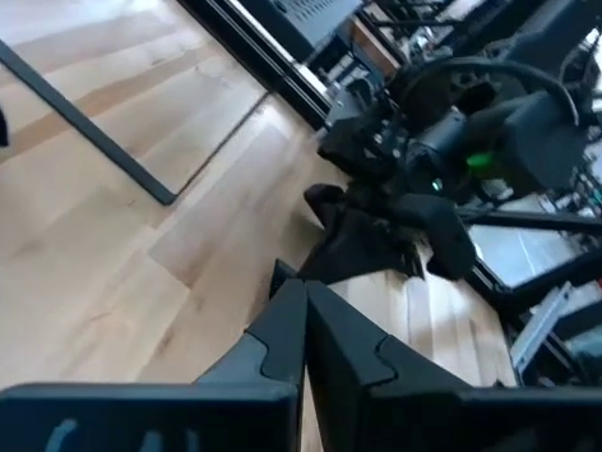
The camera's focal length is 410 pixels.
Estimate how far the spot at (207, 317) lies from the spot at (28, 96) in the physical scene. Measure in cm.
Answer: Approximately 19.2 cm
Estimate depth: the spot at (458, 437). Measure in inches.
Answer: Approximately 1.5 in
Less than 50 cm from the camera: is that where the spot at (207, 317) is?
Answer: Yes
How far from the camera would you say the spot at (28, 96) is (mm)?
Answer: Approximately 266 mm
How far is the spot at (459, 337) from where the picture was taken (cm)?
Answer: Approximately 54.0 cm
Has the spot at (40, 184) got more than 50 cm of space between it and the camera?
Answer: No
